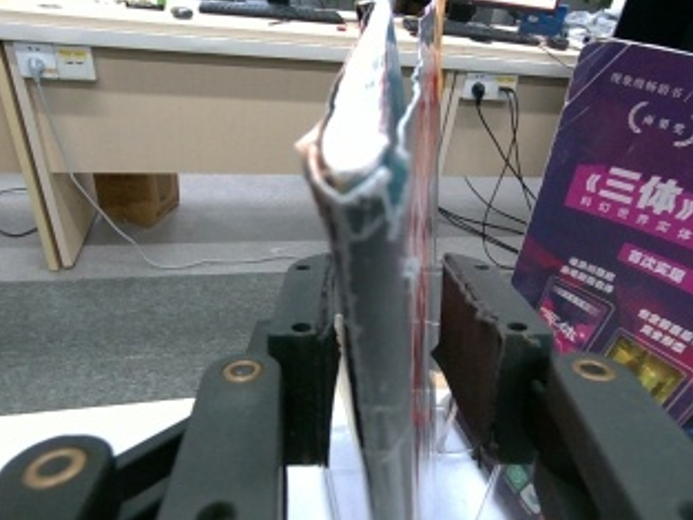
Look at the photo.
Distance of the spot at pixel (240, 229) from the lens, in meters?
1.856
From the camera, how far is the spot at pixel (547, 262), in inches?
10.8
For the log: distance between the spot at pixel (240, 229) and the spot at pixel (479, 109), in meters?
0.966
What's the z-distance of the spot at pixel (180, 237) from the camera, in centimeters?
174.5
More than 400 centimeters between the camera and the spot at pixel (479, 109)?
no
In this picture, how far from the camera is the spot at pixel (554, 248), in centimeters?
26.9
